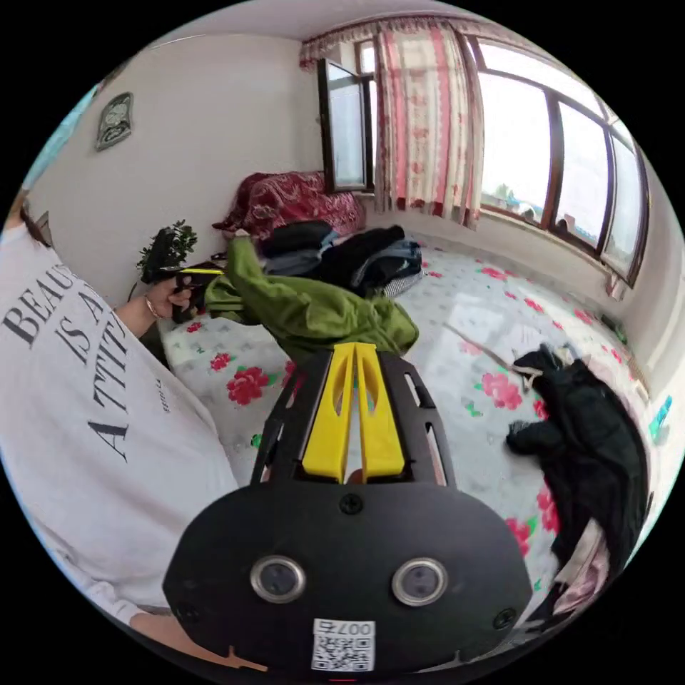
camera range to the spot at (379,182): 1.56 meters
distance between the spot at (379,182) and the spot at (352,254): 1.49 meters
the spot at (511,265) observed depth: 1.37 meters
